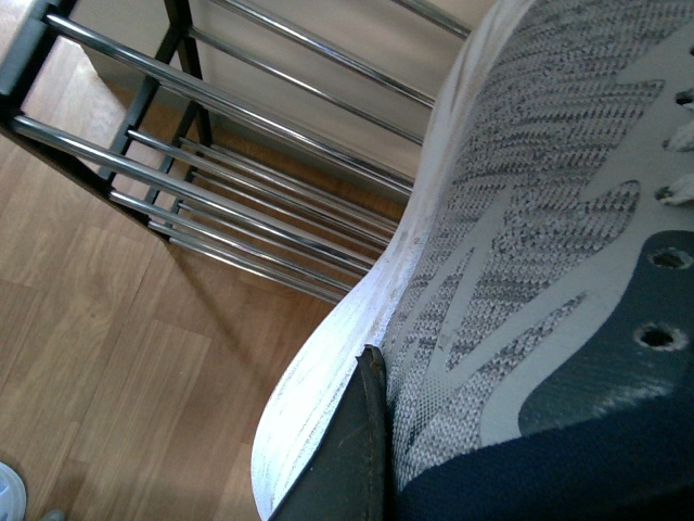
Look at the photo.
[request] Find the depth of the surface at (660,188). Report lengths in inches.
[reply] Close to 2.8 in.
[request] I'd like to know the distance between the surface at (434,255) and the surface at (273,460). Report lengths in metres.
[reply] Somewhere around 0.070 m.
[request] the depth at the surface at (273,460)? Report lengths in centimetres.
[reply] Looks like 11.6 cm.
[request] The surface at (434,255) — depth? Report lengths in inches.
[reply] Depth: 3.9 in.
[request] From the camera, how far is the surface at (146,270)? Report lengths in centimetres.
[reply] The depth is 67.3 cm.
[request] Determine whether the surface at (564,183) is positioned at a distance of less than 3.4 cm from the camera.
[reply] Nope
